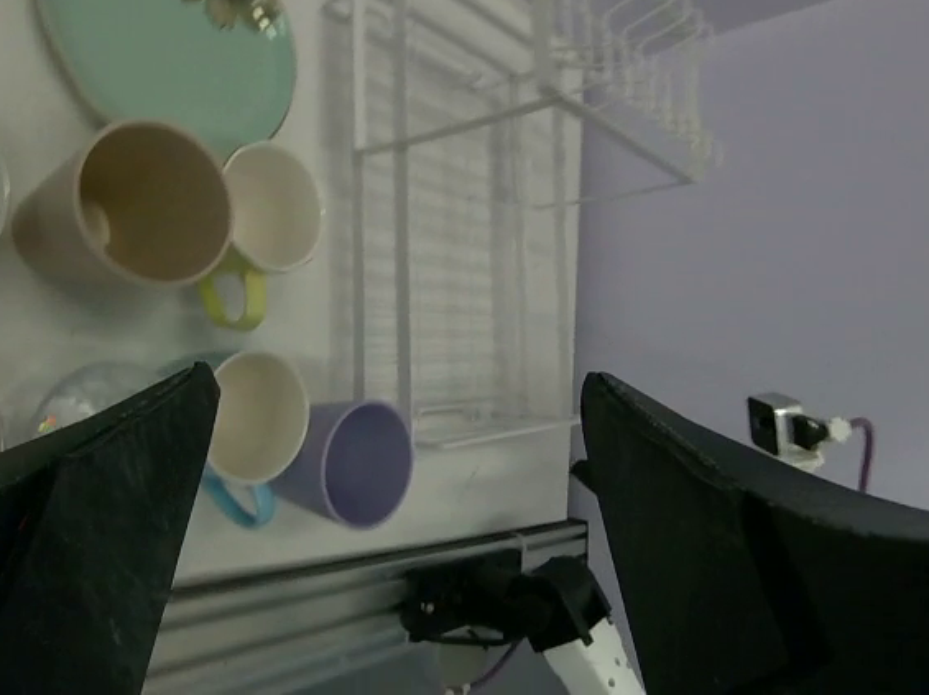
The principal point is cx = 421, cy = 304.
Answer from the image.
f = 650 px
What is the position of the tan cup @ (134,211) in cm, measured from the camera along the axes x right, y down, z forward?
(-18.7, -6.1, 41.6)
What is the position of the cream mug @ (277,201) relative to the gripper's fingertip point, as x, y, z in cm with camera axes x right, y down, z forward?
(-9.3, -8.8, 29.0)
